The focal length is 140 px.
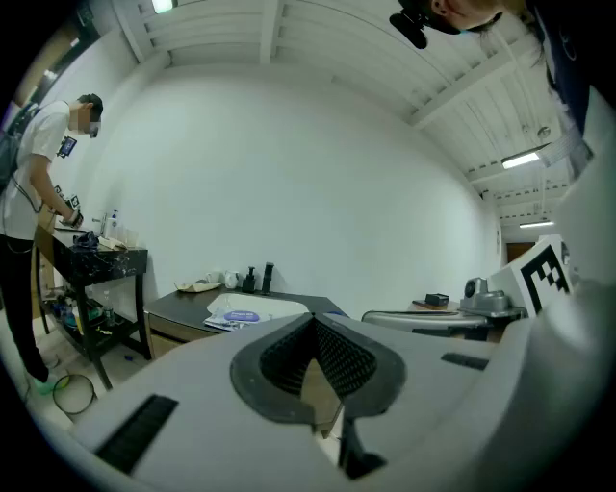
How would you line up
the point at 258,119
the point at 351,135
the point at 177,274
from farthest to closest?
the point at 351,135 → the point at 258,119 → the point at 177,274

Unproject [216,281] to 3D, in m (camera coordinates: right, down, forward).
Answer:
(-0.527, 0.209, 0.725)

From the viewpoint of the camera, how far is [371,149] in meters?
0.98

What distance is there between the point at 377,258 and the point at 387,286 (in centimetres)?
25.9

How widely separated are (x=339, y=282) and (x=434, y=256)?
42.18 inches

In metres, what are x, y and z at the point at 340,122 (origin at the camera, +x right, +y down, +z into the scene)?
(0.239, -0.952, 0.924)

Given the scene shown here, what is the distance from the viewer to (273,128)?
83.2 cm

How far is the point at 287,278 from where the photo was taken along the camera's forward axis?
34.39 inches

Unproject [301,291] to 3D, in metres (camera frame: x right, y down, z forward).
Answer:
(-0.050, 0.303, 0.895)

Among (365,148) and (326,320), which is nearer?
(326,320)

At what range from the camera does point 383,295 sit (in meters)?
1.04

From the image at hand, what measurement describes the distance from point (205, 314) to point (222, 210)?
23.52 inches

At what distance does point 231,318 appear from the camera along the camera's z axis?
1.302ft

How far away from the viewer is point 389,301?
1.06 meters

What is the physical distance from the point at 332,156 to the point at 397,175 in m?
0.58

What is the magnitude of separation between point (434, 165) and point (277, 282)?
1911mm

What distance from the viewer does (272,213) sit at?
2.770 feet

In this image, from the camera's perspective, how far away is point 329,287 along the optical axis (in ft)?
3.07

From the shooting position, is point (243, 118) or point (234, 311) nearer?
point (234, 311)

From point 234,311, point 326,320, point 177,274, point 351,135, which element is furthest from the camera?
point 351,135

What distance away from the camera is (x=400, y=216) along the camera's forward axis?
3.450 ft

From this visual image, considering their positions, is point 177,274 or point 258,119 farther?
point 258,119

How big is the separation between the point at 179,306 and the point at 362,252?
103.6cm
